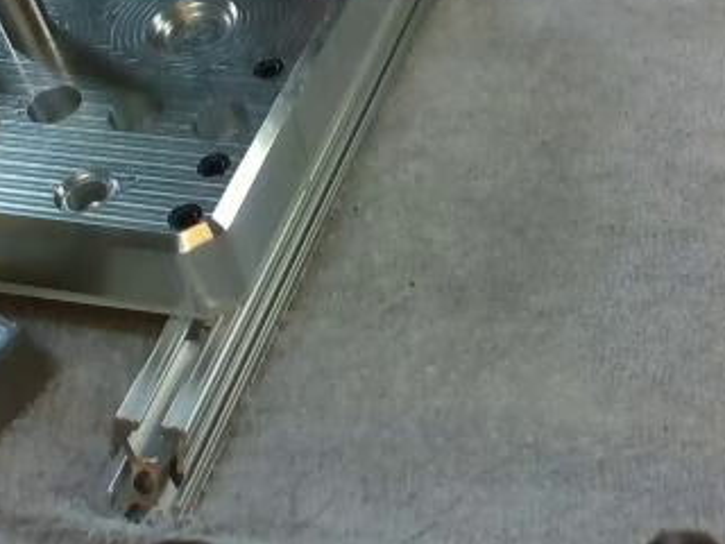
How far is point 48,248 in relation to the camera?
428 mm

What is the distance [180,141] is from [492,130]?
12.2 cm

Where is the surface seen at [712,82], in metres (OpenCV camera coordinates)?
(0.124, -0.067, 0.490)

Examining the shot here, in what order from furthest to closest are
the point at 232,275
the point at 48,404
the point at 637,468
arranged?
the point at 48,404 > the point at 232,275 > the point at 637,468

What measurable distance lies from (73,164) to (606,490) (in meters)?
0.191

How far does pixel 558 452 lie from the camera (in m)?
0.398

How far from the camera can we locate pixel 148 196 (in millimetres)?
417

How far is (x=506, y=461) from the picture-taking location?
0.399m

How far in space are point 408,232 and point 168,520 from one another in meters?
0.130

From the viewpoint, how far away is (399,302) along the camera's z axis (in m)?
0.448

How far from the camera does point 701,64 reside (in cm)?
49.7

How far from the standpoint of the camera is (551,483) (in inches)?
15.39

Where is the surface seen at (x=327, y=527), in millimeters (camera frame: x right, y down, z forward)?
(-10, 73, 396)

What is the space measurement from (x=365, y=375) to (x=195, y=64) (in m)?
0.119

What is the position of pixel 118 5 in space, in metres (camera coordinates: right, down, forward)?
(-0.087, -0.095, 0.490)

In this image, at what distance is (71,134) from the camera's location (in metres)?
0.445

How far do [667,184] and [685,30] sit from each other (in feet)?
0.268

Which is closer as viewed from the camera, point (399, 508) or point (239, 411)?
point (399, 508)

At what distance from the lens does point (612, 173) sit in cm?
46.9

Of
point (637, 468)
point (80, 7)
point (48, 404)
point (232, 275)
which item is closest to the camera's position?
point (637, 468)

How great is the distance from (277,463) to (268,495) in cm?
1.1

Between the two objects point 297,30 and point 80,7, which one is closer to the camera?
point 297,30
